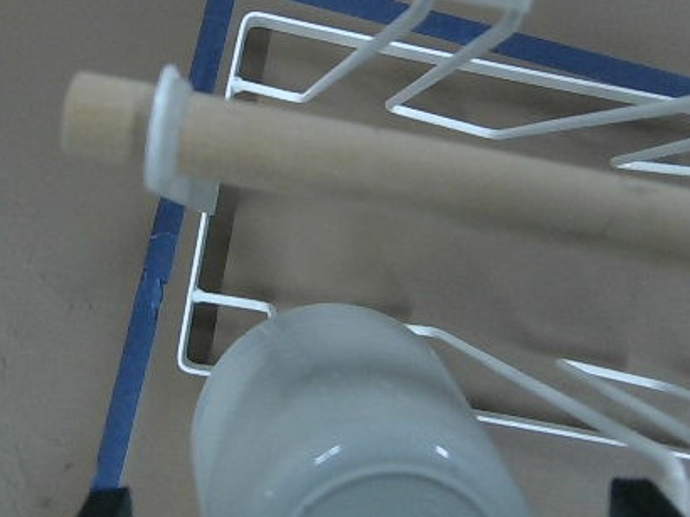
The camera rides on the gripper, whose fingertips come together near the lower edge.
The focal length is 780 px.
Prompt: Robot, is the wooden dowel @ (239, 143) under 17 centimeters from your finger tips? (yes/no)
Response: Yes.

